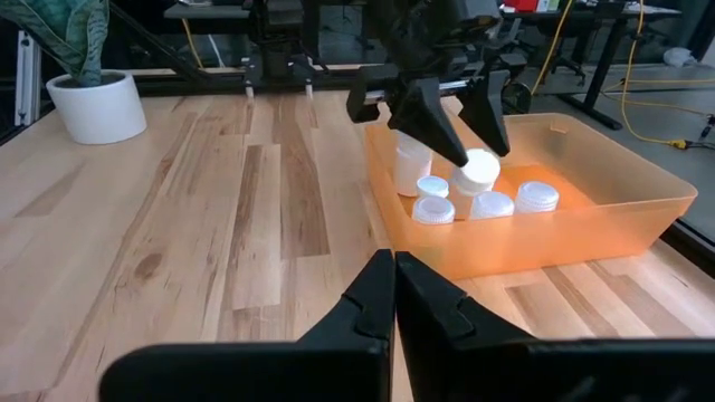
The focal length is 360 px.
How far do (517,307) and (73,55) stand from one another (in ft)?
1.866

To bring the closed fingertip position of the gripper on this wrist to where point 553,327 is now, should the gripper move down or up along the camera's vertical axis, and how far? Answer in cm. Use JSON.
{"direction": "down", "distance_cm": 7.4}

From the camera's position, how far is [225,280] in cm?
29.5

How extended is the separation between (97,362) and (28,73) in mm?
544

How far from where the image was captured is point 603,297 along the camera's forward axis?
29.2 cm

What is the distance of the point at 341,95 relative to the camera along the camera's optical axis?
665 mm

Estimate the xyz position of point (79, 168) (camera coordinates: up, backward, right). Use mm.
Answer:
(41, -432, -343)

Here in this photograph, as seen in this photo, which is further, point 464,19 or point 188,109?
point 188,109

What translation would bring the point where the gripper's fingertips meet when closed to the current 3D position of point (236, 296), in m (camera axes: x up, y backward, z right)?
(-0.055, -0.173, -0.110)

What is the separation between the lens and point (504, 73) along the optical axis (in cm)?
33.9

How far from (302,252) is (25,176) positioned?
35.3cm

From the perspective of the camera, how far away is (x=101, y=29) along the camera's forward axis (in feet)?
1.462

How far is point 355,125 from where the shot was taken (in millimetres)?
558

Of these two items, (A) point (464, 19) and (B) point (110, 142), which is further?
(B) point (110, 142)

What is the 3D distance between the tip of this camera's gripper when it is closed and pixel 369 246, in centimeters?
22.6

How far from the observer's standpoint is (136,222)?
0.352 metres

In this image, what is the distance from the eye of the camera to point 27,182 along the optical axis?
0.403m

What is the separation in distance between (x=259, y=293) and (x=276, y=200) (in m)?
0.130

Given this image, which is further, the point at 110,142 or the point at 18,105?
the point at 18,105

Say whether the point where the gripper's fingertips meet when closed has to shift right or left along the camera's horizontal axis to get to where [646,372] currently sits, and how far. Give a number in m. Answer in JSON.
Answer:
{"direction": "right", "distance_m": 0.018}

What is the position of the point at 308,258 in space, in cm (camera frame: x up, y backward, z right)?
(-5.0, -31.9, -4.8)

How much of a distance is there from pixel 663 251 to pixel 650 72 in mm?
4966

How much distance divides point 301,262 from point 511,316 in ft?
0.571

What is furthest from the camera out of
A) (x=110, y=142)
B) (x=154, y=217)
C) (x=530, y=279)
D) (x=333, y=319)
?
(x=110, y=142)

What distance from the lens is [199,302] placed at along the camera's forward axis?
0.905ft

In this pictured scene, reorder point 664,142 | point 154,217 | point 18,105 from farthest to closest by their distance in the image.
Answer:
point 664,142 > point 18,105 > point 154,217

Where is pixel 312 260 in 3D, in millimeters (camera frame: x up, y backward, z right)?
(-51, -317, -45)
